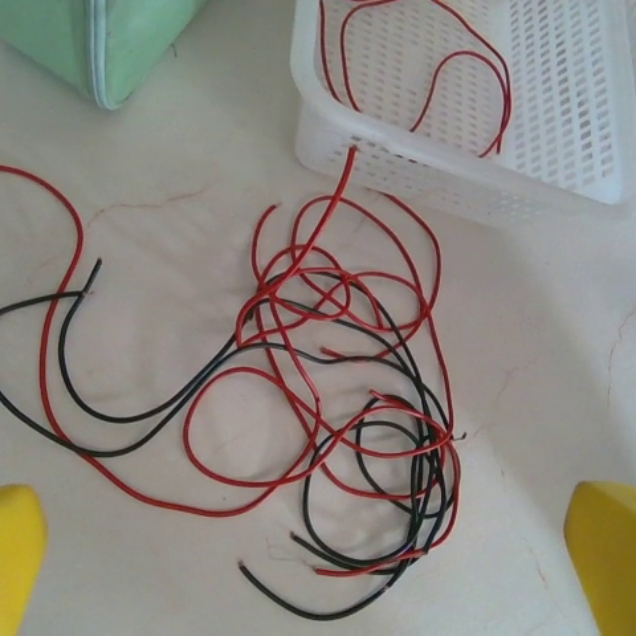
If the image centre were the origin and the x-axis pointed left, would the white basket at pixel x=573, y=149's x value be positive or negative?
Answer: negative
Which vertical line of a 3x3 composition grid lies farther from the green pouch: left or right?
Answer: right
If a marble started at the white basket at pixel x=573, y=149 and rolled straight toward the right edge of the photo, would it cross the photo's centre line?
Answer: no
